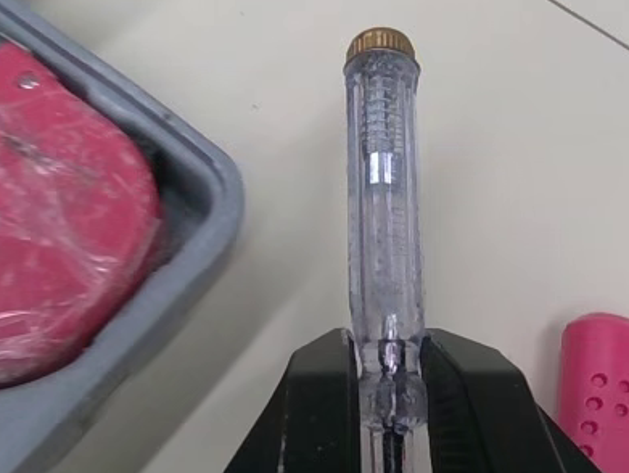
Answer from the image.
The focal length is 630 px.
### depth of pixel x=184, y=468
~10.9 cm

### Pixel x=493, y=10 closer than pixel x=143, y=49? Yes or no?
no

### Is distance camera to pixel x=158, y=8 smaller than 35 cm? Yes or no?
yes

### What is the distance between the camera and pixel x=65, y=309?
~9.7 cm

